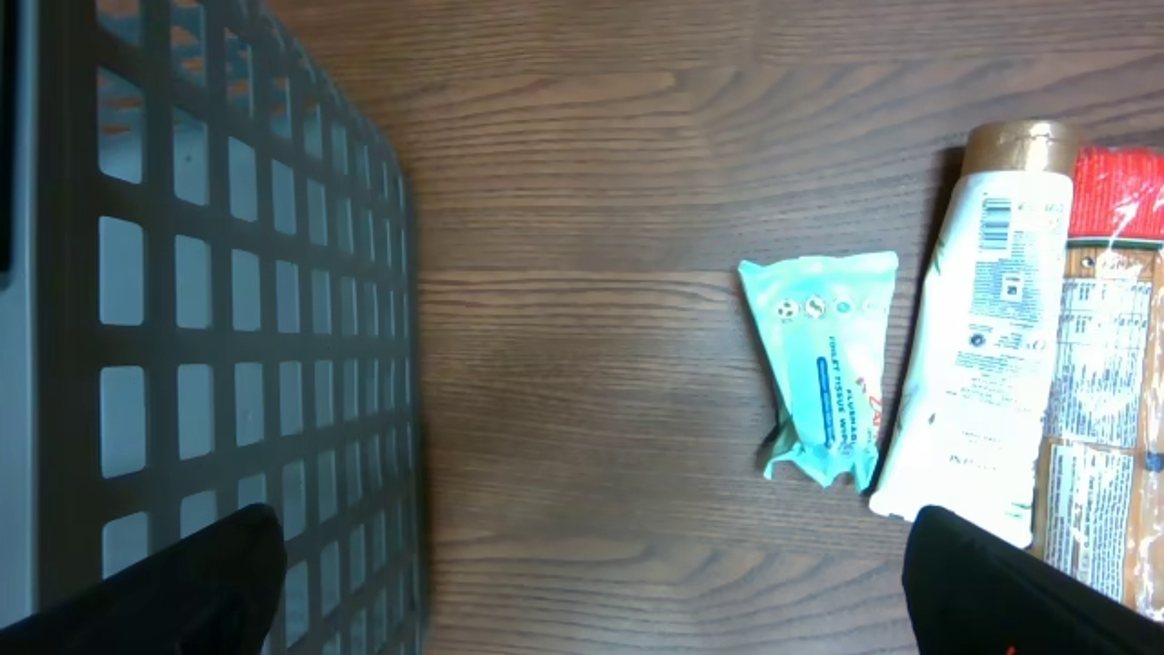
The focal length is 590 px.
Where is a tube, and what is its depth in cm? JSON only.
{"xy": [968, 430], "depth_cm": 30.0}
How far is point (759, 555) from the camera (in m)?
0.342
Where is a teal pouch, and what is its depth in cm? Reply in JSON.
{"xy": [819, 297], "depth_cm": 31.8}
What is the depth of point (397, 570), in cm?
30.6
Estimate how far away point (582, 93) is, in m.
0.367
